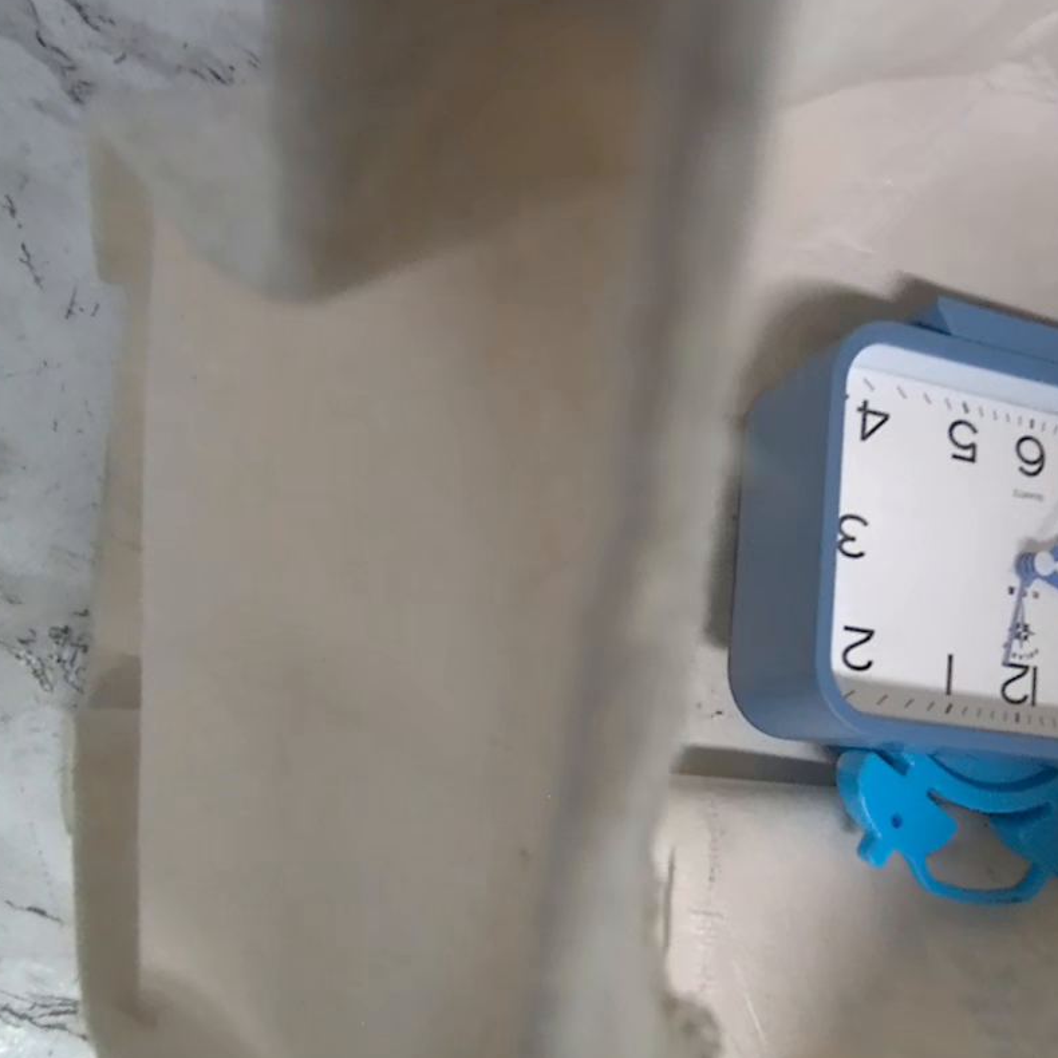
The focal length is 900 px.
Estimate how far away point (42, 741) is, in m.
0.227
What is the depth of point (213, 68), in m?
0.235
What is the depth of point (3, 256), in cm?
22.1
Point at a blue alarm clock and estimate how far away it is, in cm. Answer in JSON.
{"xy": [1001, 505], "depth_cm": 22.1}
